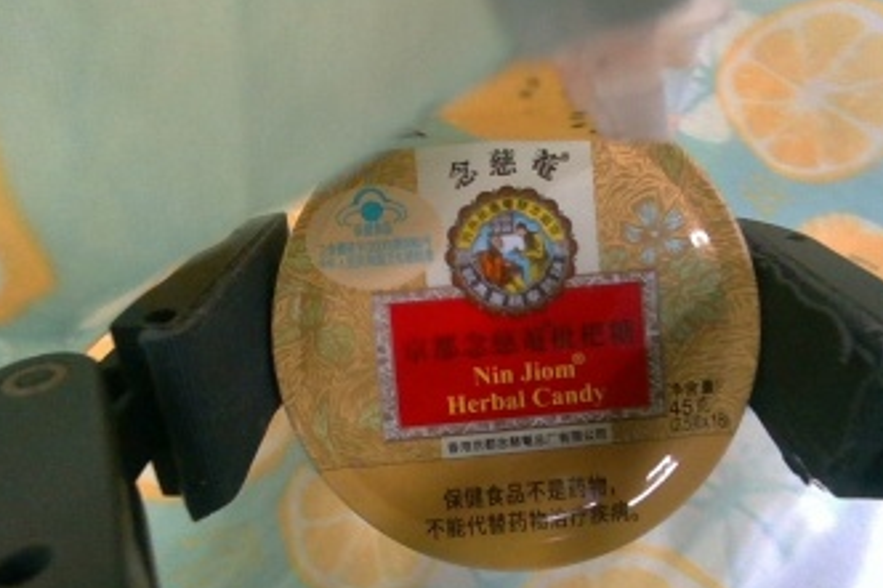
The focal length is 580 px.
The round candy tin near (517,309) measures 62 mm across.
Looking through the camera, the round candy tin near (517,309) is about 75 mm away.
